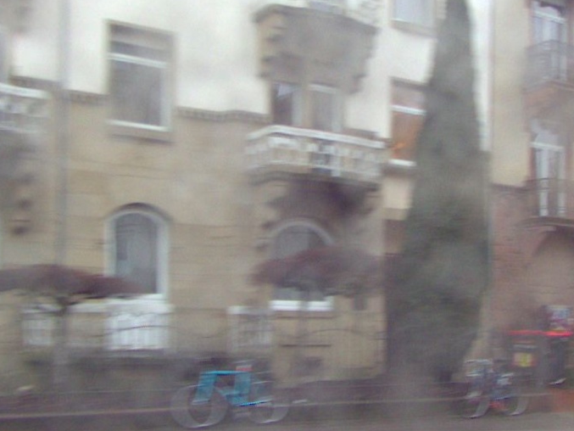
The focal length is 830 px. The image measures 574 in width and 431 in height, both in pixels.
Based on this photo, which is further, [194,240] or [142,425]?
[194,240]

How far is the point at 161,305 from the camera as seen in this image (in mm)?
14514

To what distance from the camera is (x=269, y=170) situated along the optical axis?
59.1 feet

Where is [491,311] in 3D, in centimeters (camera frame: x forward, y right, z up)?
(2274, 556, -254)

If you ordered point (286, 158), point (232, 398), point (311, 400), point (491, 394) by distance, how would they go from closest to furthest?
point (232, 398)
point (311, 400)
point (491, 394)
point (286, 158)

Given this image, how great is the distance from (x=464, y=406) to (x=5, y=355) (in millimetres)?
8496

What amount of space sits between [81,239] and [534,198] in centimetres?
1649

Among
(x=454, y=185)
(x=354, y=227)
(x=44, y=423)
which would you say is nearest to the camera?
(x=44, y=423)

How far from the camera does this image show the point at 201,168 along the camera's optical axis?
60.7ft

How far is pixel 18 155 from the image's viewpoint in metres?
15.2

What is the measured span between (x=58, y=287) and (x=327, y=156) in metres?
7.26

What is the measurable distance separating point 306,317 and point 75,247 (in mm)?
5488

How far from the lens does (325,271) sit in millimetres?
13989

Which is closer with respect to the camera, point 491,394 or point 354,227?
point 491,394

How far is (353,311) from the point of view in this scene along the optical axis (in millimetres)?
19787

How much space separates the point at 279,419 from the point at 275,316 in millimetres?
7069

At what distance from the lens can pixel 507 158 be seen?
23.6 metres

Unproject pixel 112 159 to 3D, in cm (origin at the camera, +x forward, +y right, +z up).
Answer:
(1745, -361, 109)

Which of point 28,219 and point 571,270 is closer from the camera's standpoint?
point 28,219

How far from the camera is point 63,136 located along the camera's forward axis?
1690cm

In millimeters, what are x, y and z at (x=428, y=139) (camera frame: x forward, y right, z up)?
(15191, 2503, 1269)

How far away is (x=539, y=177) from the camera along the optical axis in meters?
24.5

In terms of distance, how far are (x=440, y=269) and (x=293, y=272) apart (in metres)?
2.65
